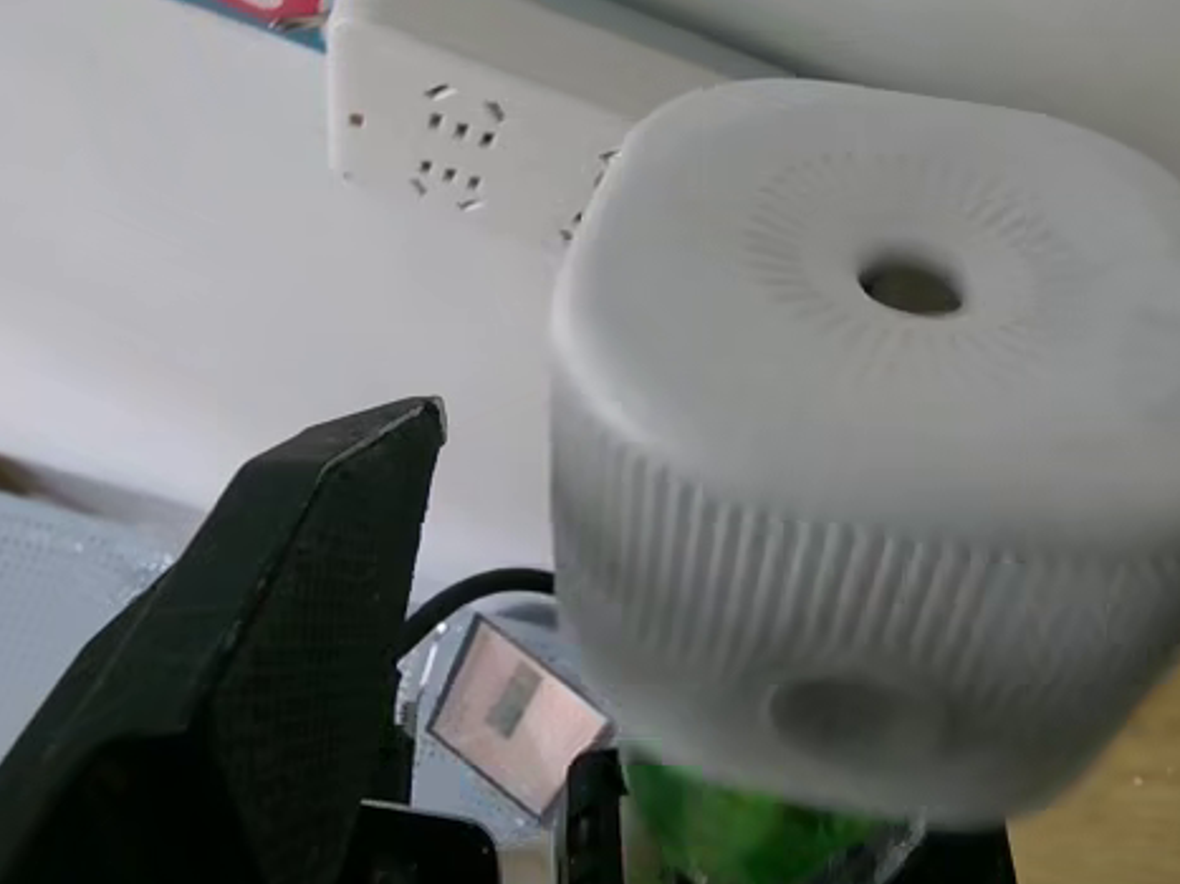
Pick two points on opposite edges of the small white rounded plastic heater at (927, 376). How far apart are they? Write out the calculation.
Real span ~ 6.6 cm
Opposite edges: (861, 808), (969, 104)
Apparent span = sqrt((969 - 861)**2 + (808 - 104)**2) = 712 px
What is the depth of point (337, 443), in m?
0.081
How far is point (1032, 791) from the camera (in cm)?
8.2
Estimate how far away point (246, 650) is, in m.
0.062
